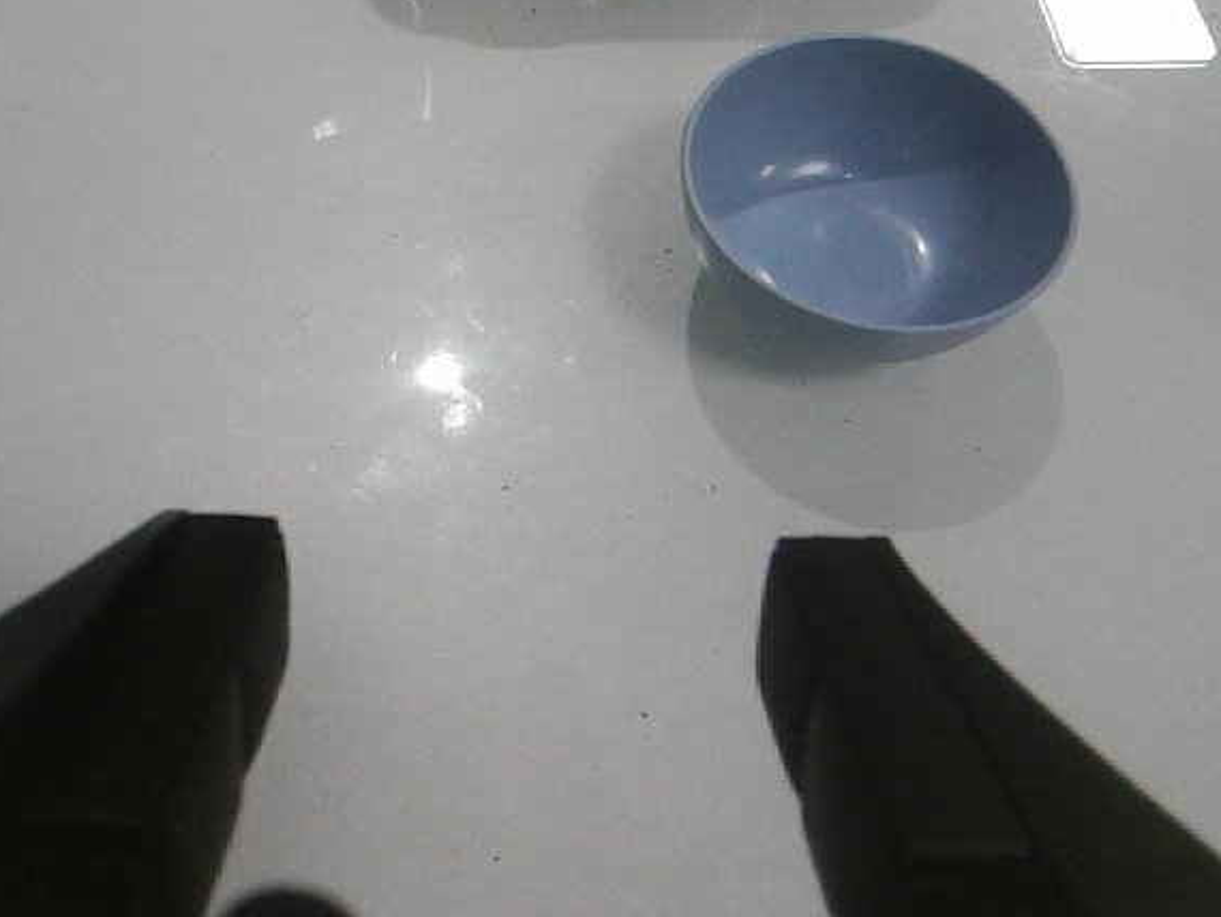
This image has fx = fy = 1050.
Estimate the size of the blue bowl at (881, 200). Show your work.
Actual size: about 13.2 cm
Opposite edges: (683, 136), (1066, 254)
Size in the image = sqrt((1066 - 683)^2 + (254 - 136)^2) = 401 px
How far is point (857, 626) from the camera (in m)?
0.09
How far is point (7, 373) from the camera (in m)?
0.38
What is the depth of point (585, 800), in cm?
30.9
